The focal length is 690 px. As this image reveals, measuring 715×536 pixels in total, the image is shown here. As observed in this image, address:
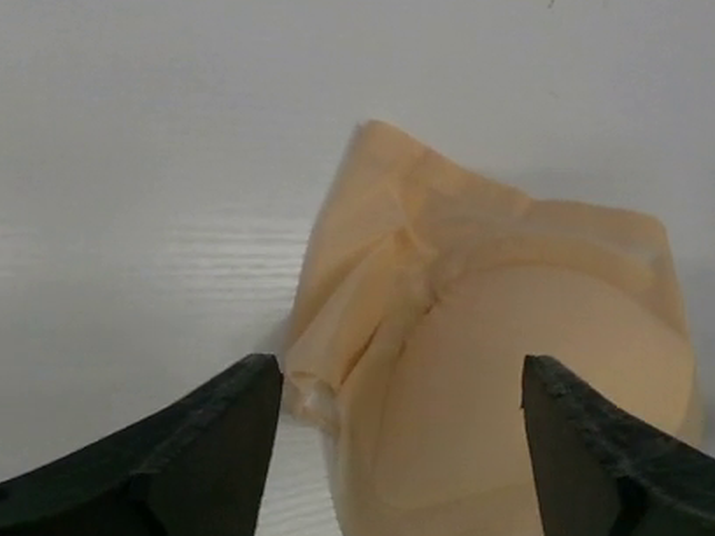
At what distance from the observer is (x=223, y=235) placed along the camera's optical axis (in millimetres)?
283

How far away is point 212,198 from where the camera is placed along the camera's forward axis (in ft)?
0.925

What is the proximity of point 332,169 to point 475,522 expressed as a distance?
161 millimetres

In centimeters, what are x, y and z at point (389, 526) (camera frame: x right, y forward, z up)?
(1.4, 28.8, -11.0)

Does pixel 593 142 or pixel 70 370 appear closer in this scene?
pixel 70 370

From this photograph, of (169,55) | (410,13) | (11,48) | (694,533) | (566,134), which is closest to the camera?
(694,533)

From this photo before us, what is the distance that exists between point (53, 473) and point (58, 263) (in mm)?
184

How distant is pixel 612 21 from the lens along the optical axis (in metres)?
0.392

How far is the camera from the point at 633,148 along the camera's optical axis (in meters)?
0.394

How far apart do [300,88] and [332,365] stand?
0.120m

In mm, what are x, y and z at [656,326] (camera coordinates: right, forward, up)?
(120, 265, -24)

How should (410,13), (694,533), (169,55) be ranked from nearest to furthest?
(694,533), (169,55), (410,13)

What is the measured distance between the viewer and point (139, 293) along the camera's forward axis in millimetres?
268

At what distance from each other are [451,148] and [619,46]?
14.1 cm

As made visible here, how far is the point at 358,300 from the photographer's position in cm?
30.6

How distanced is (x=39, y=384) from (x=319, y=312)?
10.9 centimetres

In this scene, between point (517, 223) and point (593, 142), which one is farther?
point (593, 142)

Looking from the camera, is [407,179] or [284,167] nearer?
[284,167]

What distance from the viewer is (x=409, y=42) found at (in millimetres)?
327

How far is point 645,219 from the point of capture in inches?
11.32

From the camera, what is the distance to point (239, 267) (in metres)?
0.285

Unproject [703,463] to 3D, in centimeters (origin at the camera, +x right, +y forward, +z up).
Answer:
(4.3, 8.0, -2.4)
